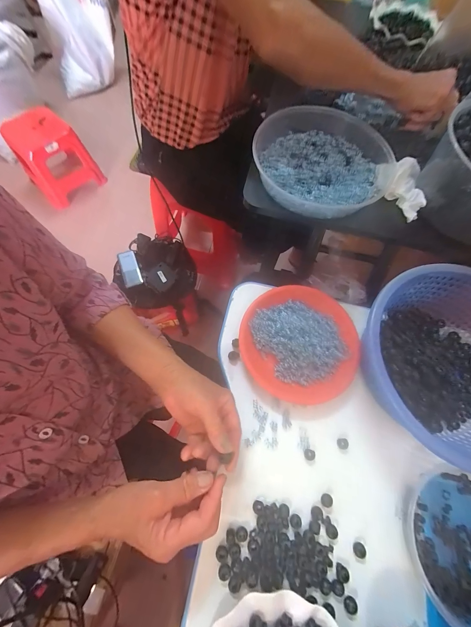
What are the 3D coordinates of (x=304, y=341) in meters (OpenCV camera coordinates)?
(0.109, 0.045, 0.388)

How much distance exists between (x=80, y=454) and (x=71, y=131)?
4.555 ft

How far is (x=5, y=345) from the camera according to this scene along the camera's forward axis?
230 millimetres

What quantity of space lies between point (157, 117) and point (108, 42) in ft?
4.67

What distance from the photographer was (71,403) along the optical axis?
306mm

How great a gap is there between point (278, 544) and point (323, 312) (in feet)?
1.10

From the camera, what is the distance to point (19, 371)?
0.771 feet

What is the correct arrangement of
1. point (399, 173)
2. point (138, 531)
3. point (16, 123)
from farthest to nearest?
point (16, 123)
point (399, 173)
point (138, 531)

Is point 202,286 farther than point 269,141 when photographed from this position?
Yes

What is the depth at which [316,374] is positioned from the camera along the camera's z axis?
1.301 ft

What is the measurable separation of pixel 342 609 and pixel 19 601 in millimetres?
642

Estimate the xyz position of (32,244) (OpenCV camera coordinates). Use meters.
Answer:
(-0.207, -0.071, 0.250)

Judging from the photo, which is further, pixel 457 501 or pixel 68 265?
pixel 457 501

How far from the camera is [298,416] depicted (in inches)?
15.02

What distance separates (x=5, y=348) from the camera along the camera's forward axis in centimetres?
22.9

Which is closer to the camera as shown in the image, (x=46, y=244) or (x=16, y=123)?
(x=46, y=244)

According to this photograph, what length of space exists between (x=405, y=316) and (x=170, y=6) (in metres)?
0.67

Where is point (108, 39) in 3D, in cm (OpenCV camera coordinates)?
(-70.6, -151.7, 135.8)

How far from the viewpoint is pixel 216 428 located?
11.59 inches

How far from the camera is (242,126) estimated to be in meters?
0.61

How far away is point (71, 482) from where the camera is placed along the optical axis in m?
0.36

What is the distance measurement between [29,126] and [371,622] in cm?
186.3

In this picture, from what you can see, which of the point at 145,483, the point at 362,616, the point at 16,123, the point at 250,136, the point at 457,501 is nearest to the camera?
the point at 145,483
